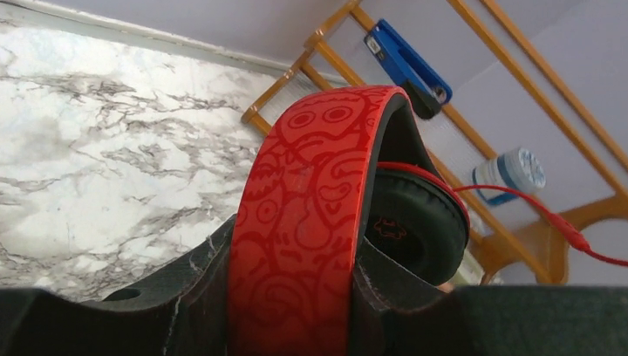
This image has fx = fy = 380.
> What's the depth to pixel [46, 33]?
43.9 centimeters
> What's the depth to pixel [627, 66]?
63.7 centimeters
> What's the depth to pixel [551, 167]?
71.2 centimeters
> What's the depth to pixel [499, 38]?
47.7 centimeters
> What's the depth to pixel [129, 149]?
43.9 centimeters
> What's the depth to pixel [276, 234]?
10.1 centimeters
